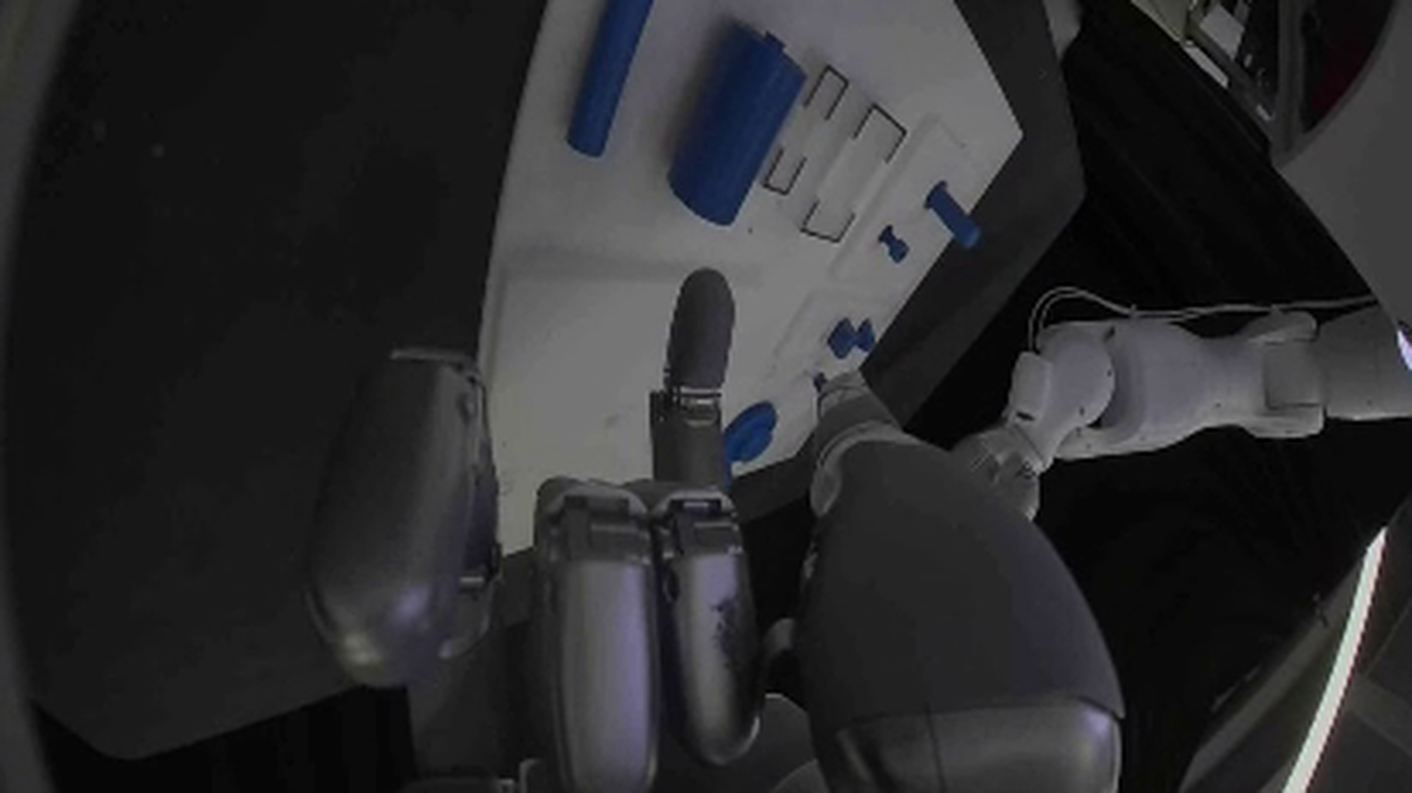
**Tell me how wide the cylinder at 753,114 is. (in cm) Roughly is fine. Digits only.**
3

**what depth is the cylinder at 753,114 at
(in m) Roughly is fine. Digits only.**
0.15

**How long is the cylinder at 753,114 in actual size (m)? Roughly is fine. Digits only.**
0.06

